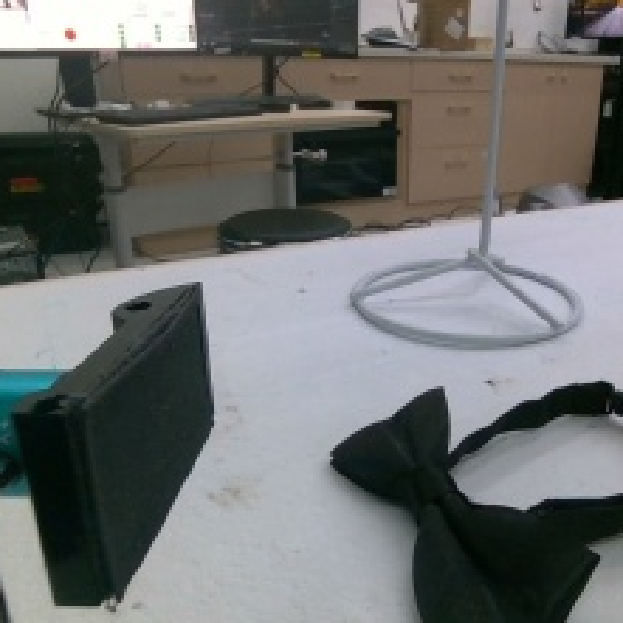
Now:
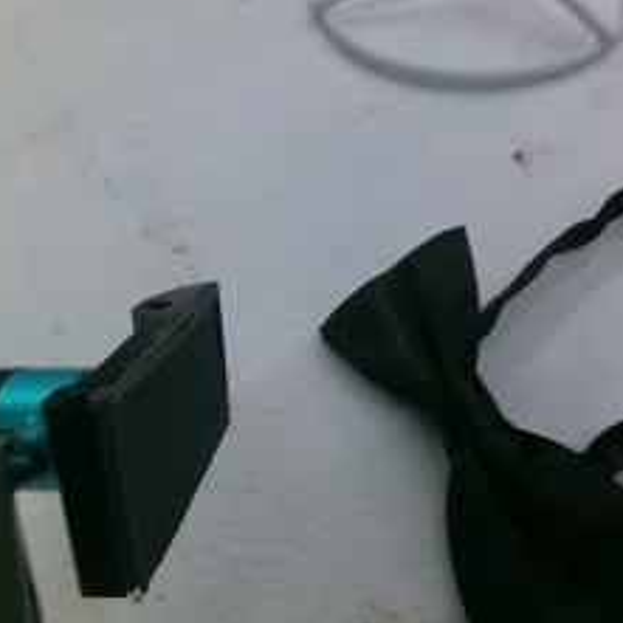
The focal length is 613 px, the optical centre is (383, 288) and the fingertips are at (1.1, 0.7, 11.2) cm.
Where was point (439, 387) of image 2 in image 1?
[414, 470]
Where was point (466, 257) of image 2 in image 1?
[442, 409]
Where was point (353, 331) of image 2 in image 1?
[355, 448]
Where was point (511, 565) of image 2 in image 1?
[460, 577]
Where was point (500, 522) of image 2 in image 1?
[453, 549]
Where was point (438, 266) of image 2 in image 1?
[422, 410]
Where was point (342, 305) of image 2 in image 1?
[348, 438]
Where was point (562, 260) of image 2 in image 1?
[518, 437]
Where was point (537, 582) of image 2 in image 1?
[480, 587]
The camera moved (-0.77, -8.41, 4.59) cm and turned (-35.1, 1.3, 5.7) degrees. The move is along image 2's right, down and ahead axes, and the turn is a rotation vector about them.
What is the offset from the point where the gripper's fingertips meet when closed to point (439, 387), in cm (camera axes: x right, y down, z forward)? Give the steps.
Same point in image 1: (414, 470)
Lens distortion: small
Without the rotation = (414, 470) rotated by (35.1, -1.3, -5.7) degrees = (399, 79)
Disparity in y = 79 - 387 = -308 px
Pixels from centre = 79 - 288 = -209 px
Depth = (focal length · move down - pixels from centre · move ahead) / disparity = (613 · (-8.41) - (-209) · 4.59) / (-308) = (-5155.33 - (-959.31)) / (-308) = -4196.02 / (-308) = 13.6 cm
Right of the camera = (x - centre x) · depth / focal length = (439 - 383) · 13.6 / 613 = 1.2 cm
Down from the camera = (y - centre y) · depth / focal length = (387 - 288) · 13.6 / 613 = 2.2 cm
From the fingertips = (right, down, depth) - fingertips = (1.2, 2.2, 13.6) - (1.1, 0.7, 11.2) = (0.1, 1.5, 2.4) cm
Is that point where the fingertips would close? no
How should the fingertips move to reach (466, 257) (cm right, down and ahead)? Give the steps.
Same point in image 1: (442, 409)
Lens distortion: small
Without the rotation = (442, 409) rotated by (35.1, -1.3, -5.7) degrees = (424, 10)
Disparity in y = 10 - 257 = -247 px
Pixels from centre = 10 - 288 = -278 px
Depth = (focal length · move down - pixels from centre · move ahead) / disparity = (613 · (-8.41) - (-278) · 4.59) / (-247) = (-5155.33 - (-1276.02)) / (-247) = -3879.31 / (-247) = 15.7 cm
Right of the camera = (x - centre x) · depth / focal length = (466 - 383) · 15.7 / 613 = 2.1 cm
Down from the camera = (y - centre y) · depth / focal length = (257 - 288) · 15.7 / 613 = -0.8 cm
From the fingertips = (right, down, depth) - fingertips = (2.1, -0.8, 15.7) - (1.1, 0.7, 11.2) = (1.0, -1.5, 4.5) cm
Is that point where the fingertips would close? no
